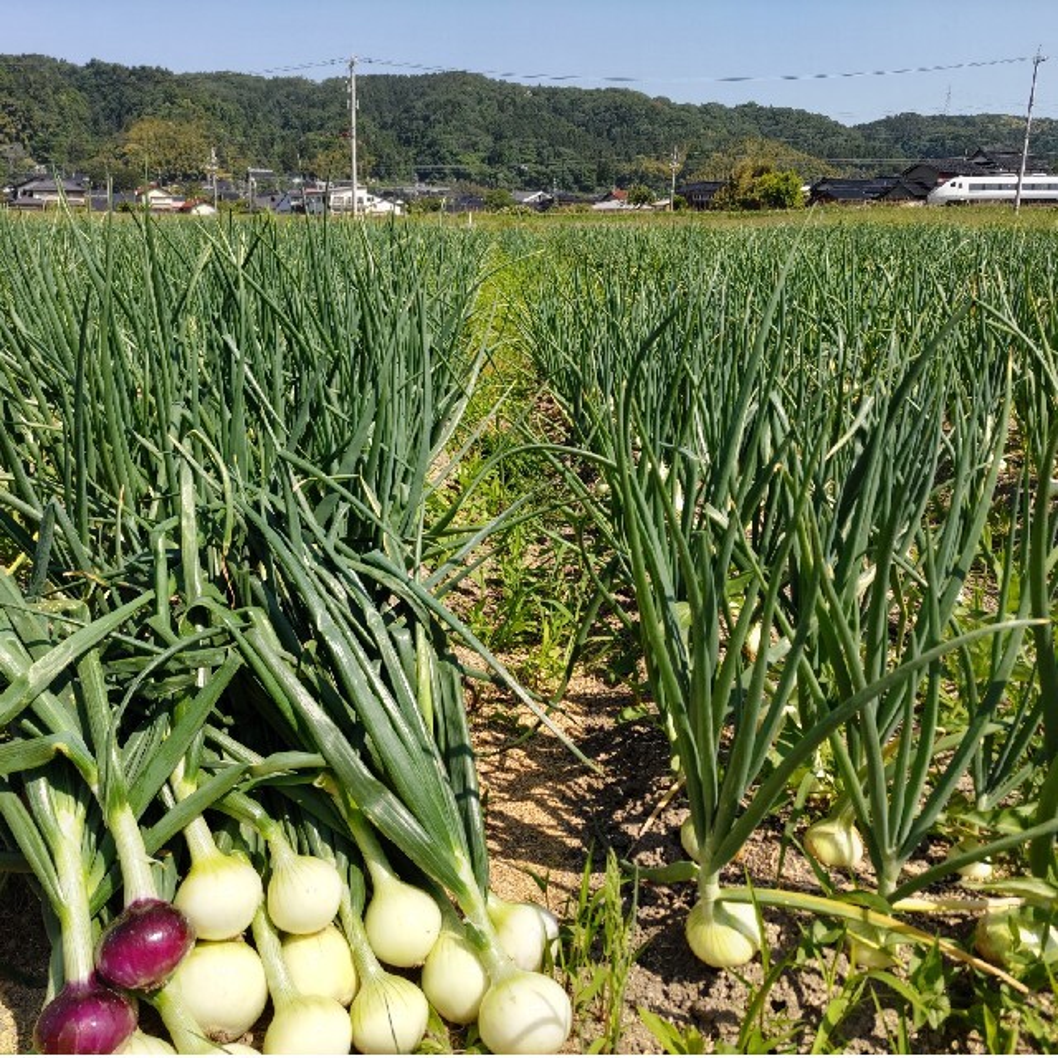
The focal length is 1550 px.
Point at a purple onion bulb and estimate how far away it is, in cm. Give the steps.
Location: (85, 1020)
Edge pixels: (33, 1034), (134, 1007)
Size in pixels = √((134 − 33)² + (1034 − 1007)²) = 105 px
True size ≈ 7.9 cm
Distance = focal length × true size / size in pixels = 1550 × 7.9 / 105 = 116.6 cm
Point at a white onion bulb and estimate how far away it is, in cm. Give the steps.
Location: (222, 987)
Edge pixels: (207, 941), (237, 1038)
Size in pixels = √((237 − 207)² + (1038 − 941)²) = 102 px
True size ≈ 8.2 cm
Distance = focal length × true size / size in pixels = 1550 × 8.2 / 102 = 124.6 cm
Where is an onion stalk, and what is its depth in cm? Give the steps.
Location: (81, 986)
Edge pixels: (42, 777), (91, 1052)
Size in pixels = √((91 − 42)² + (1052 − 777)²) = 279 px
True size ≈ 21.7 cm
Distance = focal length × true size / size in pixels = 1550 × 21.7 / 279 = 120.6 cm
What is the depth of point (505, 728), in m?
1.793
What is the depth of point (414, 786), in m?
1.311
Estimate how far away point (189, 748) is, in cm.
134.6
